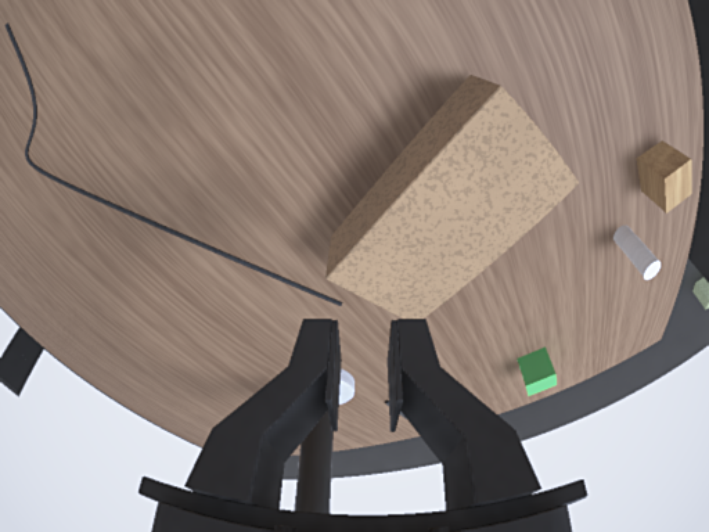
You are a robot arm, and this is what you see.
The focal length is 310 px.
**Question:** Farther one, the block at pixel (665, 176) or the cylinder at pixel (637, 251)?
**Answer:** I'd go with the cylinder.

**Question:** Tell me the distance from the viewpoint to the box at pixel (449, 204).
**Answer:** Its depth is about 0.178 metres.

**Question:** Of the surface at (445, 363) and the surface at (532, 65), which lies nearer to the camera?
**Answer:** The surface at (532, 65) is closer.

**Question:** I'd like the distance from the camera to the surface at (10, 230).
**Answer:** 0.250 metres.

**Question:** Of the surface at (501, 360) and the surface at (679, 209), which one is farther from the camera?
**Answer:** The farther one is the surface at (501, 360).

